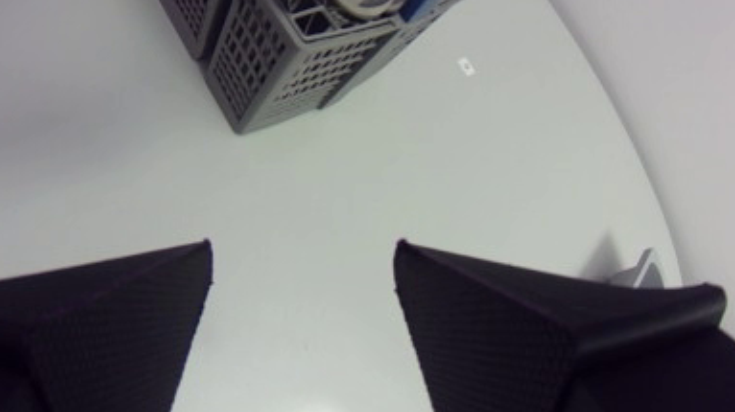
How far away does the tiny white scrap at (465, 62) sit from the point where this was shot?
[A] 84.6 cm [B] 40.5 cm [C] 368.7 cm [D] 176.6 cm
B
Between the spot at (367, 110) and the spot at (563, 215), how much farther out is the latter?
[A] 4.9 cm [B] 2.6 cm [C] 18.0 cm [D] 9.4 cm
D
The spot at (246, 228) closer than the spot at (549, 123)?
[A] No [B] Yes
B
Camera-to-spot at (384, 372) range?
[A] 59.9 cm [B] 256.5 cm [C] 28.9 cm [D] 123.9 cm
C
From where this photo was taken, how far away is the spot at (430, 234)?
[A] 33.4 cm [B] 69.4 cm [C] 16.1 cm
A
